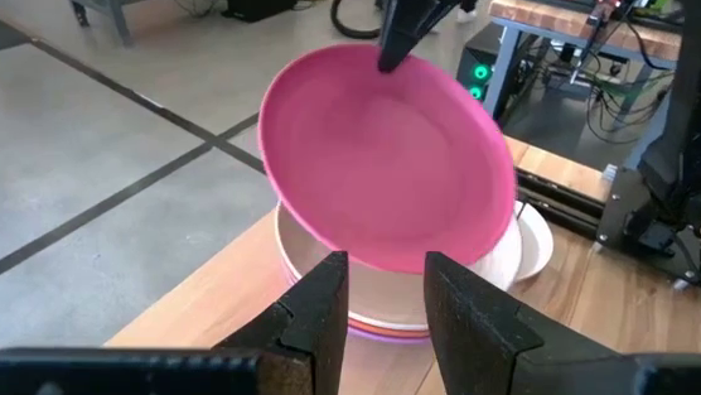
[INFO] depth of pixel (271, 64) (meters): 2.80
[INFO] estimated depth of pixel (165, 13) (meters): 3.33
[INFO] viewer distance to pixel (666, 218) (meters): 0.52
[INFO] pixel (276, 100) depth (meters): 0.28
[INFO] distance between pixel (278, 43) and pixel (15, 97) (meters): 1.66
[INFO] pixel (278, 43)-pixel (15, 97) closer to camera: pixel (15, 97)
